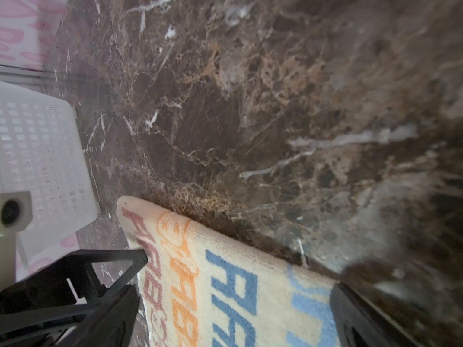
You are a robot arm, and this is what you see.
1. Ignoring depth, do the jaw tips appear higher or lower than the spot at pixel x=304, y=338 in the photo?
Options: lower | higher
higher
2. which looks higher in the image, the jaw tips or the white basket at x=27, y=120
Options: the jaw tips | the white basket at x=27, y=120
the white basket at x=27, y=120
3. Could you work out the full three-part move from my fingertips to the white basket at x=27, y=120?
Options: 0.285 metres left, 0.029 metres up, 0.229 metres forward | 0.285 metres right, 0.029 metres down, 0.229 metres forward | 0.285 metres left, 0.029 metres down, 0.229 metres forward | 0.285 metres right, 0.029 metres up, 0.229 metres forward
0.285 metres left, 0.029 metres up, 0.229 metres forward
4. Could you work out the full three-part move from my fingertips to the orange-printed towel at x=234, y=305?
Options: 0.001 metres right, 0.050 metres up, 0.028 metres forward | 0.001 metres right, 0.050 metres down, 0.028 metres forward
0.001 metres right, 0.050 metres down, 0.028 metres forward
